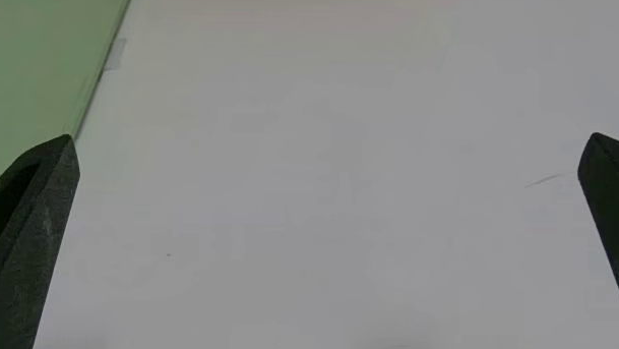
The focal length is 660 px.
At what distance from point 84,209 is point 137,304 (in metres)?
0.06

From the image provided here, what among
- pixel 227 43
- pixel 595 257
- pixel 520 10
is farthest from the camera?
pixel 520 10

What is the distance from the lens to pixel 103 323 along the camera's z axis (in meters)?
0.22

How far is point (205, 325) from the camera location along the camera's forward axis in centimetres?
22.2

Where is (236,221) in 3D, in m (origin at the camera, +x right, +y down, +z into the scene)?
(-0.029, 0.018, 0.258)

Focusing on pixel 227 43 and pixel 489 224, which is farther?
pixel 227 43

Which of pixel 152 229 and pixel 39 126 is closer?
pixel 152 229

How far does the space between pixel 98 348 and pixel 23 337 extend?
0.434 feet

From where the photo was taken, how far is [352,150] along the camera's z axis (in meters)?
0.29

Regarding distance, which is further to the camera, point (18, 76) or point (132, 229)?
point (18, 76)

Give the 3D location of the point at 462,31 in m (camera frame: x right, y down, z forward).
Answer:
(0.083, -0.078, 0.366)

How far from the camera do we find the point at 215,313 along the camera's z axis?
8.89 inches

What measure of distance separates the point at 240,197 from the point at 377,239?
0.191ft

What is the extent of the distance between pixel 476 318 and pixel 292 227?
0.07 meters

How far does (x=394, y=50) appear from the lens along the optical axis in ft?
1.15

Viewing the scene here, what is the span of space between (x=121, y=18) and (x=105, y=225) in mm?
163

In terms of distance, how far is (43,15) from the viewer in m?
0.37

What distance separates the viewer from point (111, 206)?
263mm

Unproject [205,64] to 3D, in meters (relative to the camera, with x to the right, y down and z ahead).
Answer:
(-0.054, -0.057, 0.340)

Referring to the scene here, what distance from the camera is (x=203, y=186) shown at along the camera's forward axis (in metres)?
0.27

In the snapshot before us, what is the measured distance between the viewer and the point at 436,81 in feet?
1.08

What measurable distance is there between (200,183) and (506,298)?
127 millimetres

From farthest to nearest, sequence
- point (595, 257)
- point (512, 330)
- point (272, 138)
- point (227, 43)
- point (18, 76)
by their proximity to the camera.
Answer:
point (227, 43) → point (18, 76) → point (272, 138) → point (595, 257) → point (512, 330)
